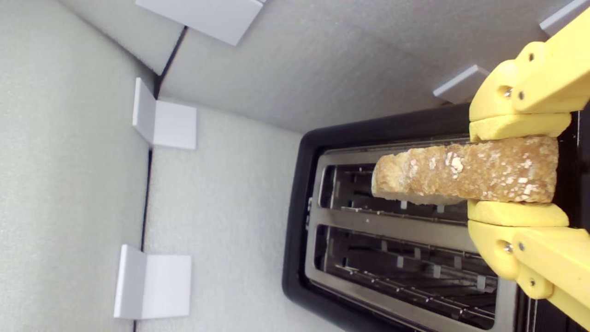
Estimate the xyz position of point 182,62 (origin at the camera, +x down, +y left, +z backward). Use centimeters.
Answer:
(-15.2, 14.1, -47.4)

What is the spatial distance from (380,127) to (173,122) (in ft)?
1.038

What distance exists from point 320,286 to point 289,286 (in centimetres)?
5.1

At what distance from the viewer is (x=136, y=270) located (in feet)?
1.287

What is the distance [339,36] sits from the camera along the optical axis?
44.0 centimetres

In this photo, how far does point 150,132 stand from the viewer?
485 mm

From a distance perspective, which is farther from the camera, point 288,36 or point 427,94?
point 427,94

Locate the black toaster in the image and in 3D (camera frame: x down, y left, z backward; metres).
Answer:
[299,221], at (0.064, -0.020, -0.454)

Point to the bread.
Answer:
(461,172)

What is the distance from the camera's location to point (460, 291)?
34.7 cm

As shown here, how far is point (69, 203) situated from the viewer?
31.9 cm

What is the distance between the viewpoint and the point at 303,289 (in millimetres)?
421

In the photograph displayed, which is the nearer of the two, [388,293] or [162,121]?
[388,293]

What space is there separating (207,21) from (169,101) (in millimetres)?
173

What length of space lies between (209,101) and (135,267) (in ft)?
0.925

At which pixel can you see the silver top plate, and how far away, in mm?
(396,226), 323 mm

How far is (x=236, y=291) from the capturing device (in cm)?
47.1

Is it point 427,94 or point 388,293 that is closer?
point 388,293

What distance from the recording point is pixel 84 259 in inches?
12.58

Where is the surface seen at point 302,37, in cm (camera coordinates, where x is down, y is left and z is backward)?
(-17.4, -2.3, -43.9)
